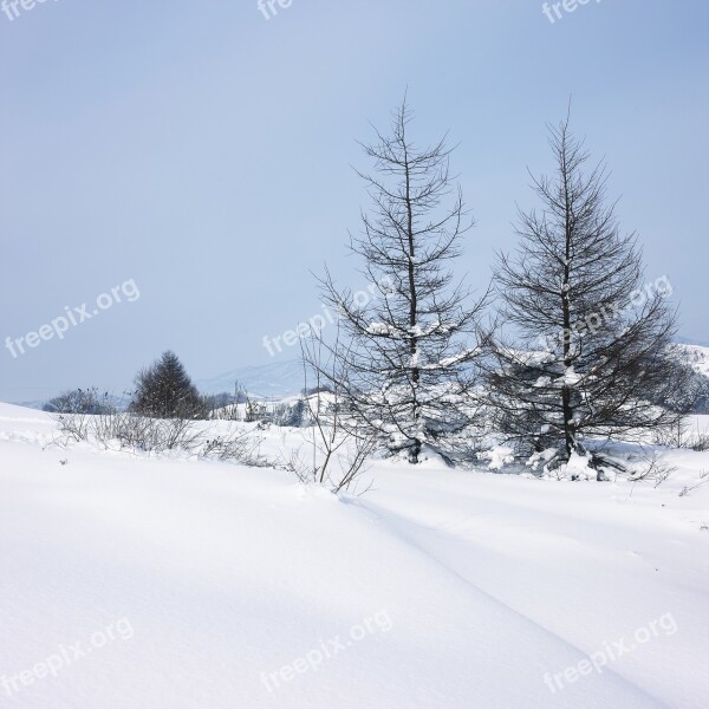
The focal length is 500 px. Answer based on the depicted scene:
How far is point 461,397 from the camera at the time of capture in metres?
10.6

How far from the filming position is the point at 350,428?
34.8 ft

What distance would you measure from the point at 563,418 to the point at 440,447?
2.84m

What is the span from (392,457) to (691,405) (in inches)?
267

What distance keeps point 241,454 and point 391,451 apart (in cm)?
400

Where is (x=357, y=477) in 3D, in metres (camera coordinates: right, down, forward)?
(0.04, 1.83, 7.46)

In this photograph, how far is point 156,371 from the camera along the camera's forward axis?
3041 cm

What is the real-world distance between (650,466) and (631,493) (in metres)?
3.82

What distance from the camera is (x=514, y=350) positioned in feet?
36.7

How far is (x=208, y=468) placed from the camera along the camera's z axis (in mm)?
4852

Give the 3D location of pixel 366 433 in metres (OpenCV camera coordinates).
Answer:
(0.26, 1.65, 10.56)

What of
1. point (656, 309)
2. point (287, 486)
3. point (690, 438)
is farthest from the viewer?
point (690, 438)

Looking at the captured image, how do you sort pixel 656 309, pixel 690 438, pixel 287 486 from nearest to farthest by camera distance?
1. pixel 287 486
2. pixel 656 309
3. pixel 690 438

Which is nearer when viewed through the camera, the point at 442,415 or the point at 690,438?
the point at 442,415

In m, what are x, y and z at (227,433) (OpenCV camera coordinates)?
(-2.89, 1.79, 11.43)

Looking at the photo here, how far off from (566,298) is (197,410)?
29.5ft

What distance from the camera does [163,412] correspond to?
10.6m

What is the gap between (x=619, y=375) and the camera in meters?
10.2

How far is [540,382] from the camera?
10.7m

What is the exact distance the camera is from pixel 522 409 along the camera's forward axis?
11.0 meters

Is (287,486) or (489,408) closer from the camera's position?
(287,486)

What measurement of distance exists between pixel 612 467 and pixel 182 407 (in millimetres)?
9111
